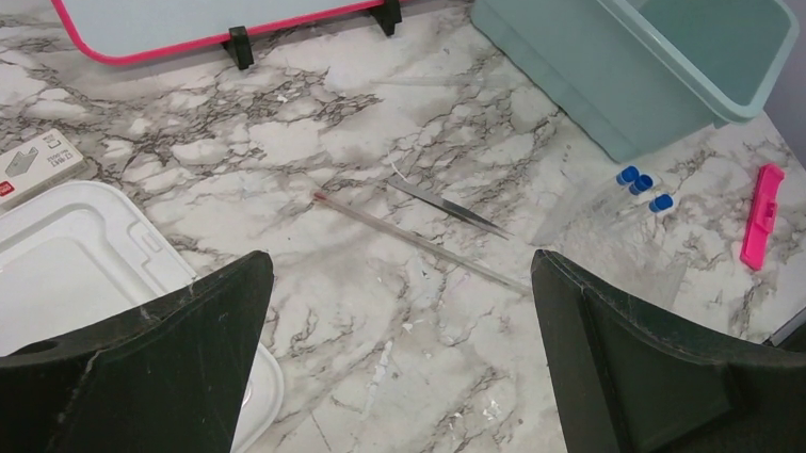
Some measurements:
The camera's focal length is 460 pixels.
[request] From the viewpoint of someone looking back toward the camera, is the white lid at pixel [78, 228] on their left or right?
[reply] right
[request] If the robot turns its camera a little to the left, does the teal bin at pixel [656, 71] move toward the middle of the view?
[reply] no
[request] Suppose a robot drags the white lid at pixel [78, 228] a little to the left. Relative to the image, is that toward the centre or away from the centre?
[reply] away from the centre
